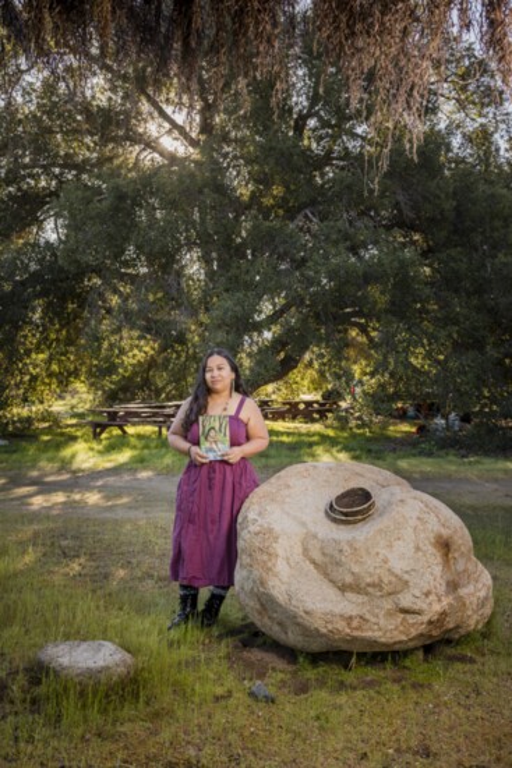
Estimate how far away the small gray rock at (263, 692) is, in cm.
379.9
